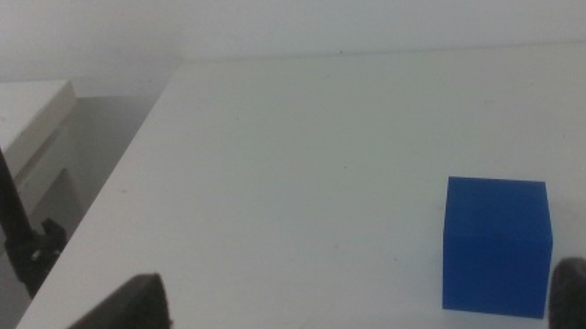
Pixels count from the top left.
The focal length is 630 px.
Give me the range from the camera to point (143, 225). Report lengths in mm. About 433 millimetres
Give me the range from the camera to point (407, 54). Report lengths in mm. About 627 millimetres
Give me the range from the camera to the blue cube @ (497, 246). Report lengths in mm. About 296 millimetres
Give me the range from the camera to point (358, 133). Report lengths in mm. About 500 millimetres
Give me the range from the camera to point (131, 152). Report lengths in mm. About 525 millimetres
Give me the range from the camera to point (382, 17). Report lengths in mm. About 606 millimetres
